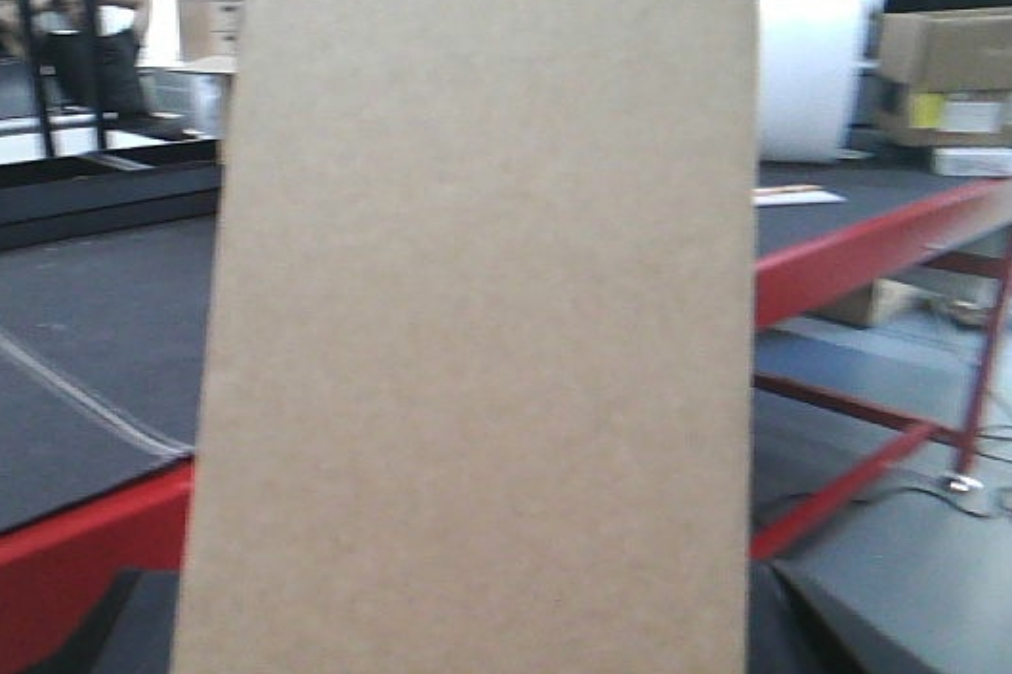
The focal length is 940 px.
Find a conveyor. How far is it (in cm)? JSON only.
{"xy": [2, 403], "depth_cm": 87.7}
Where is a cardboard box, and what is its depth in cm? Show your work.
Location: (478, 365)
Endpoints: (204, 394), (749, 408)
Apparent size = √((749 − 204)² + (408 − 394)²) = 545 px
Physical size ≈ 4.9 cm
Distance = focal length × physical size ÷ apparent size = 940 × 4.9 ÷ 545 = 8.5 cm
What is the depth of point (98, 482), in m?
0.724
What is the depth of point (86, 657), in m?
0.090
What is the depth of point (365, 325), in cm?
8.4
